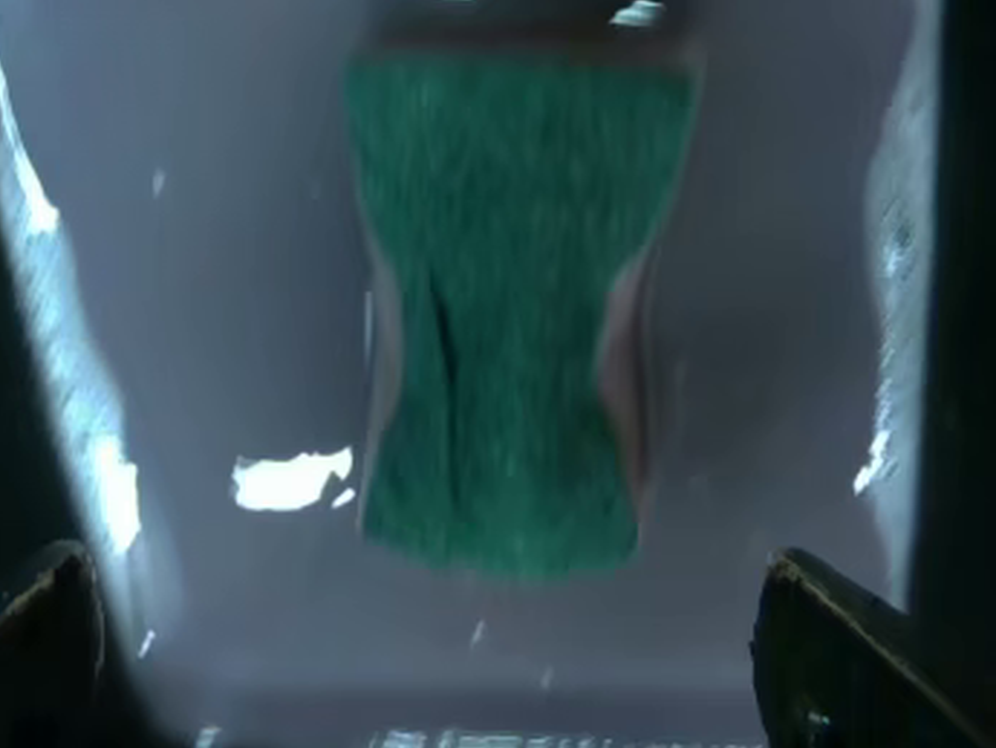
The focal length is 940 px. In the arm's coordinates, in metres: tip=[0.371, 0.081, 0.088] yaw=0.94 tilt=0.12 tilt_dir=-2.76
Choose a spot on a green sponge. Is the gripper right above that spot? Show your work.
Green sponge: at (518, 142)
Spot straight below the gripper: (462, 333)
Gap right in the image ≈ 0.008 m
Gap up in the image ≈ 0.032 m
Image right, in the arm's axes = (cos(yaw), sin(yaw)) = (cos(0.94), sin(0.94)) = (0.590, 0.808)
Image up, in the arm's axes = (-sin(yaw), cos(yaw)) = (-0.808, 0.590)
Move = gap right · image right + gap up · image up = 0.008 · (0.590, 0.808) + 0.032 · (-0.808, 0.590) = (-0.021, 0.025) m
New position = tip + move = (0.371, 0.081) + (-0.021, 0.025) = (0.350, 0.106) m
Length of the move = √((-0.021)² + 0.025²) = 0.033 m
Lined up (within 0.02 m)? 0.033 ≥ 0.02, so no
